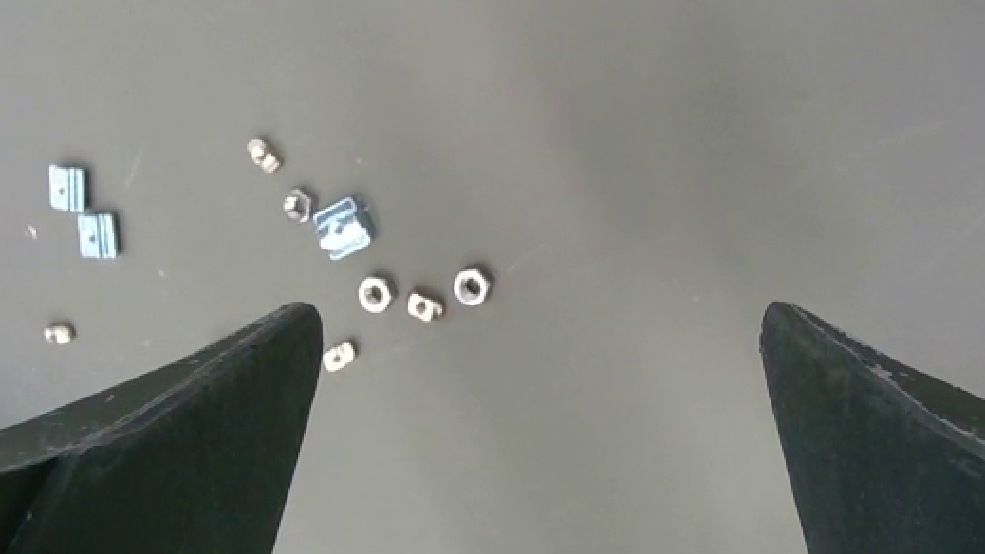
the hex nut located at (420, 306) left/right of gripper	left
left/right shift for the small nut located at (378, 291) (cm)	left: 6.7
